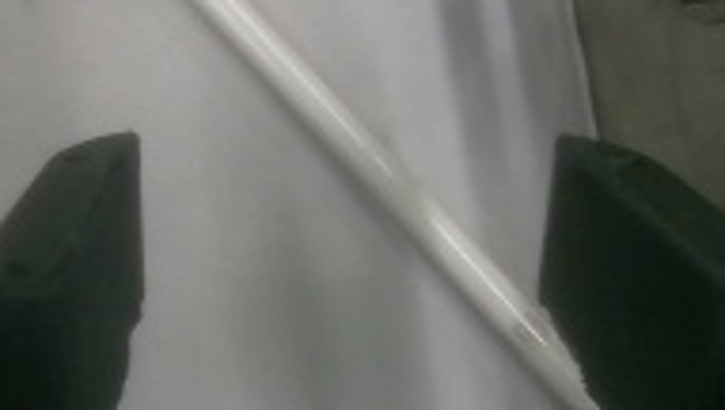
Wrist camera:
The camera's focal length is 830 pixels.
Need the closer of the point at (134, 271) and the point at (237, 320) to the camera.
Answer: The point at (134, 271)
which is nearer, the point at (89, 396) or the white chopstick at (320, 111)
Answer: The point at (89, 396)
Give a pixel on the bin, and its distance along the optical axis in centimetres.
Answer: I can't tell, because I don't see any bin.
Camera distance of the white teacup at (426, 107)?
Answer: I don't see a white teacup.
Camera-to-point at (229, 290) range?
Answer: 13.8 cm
